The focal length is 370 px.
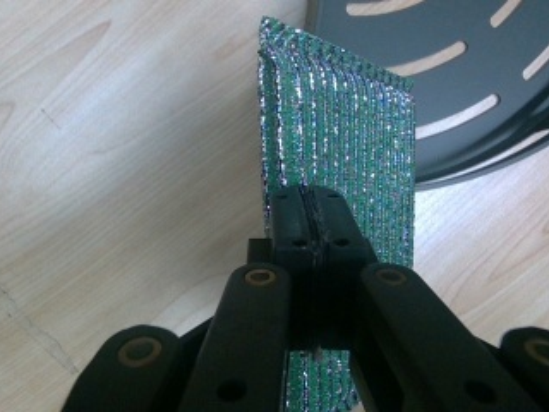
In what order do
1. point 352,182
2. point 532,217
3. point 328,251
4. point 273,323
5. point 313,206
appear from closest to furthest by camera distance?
point 273,323 < point 328,251 < point 313,206 < point 352,182 < point 532,217

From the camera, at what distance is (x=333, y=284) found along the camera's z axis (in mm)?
83

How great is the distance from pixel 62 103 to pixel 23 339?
0.470ft

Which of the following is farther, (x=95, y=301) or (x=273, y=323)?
(x=95, y=301)

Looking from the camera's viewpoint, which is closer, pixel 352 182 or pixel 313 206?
pixel 313 206

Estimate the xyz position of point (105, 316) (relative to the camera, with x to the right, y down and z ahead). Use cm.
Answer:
(-10.4, 6.8, 22.6)

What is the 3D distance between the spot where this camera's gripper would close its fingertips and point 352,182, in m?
0.055

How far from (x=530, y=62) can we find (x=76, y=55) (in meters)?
0.282

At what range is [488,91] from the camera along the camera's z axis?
24.0 centimetres

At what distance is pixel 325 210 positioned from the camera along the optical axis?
10.5cm

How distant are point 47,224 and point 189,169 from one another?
0.090 meters

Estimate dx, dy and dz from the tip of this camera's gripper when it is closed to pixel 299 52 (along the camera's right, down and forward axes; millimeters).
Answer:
(1, -64, 24)

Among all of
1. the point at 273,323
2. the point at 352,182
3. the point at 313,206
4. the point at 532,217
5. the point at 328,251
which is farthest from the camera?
the point at 532,217

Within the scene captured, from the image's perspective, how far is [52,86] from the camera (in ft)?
0.694

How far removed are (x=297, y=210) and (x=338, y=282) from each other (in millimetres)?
26

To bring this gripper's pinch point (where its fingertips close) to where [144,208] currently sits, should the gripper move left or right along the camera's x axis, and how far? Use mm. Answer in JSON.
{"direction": "left", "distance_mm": 86}

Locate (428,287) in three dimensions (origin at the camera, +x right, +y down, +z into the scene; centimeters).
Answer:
(2.9, 1.6, 7.1)

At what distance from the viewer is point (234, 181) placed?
0.228m

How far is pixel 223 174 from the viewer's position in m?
0.227

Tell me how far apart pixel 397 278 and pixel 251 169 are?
6.39 inches

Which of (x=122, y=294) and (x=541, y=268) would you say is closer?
(x=122, y=294)

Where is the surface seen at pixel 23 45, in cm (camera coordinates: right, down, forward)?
(-14.3, -9.1, 20.8)

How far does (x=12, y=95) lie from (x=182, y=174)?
10.5 cm

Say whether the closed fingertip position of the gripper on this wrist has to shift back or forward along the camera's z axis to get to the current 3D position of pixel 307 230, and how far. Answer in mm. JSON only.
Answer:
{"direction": "back", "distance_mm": 22}

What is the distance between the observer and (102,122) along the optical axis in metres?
0.216

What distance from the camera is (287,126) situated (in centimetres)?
12.7

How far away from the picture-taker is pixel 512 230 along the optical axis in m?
0.251
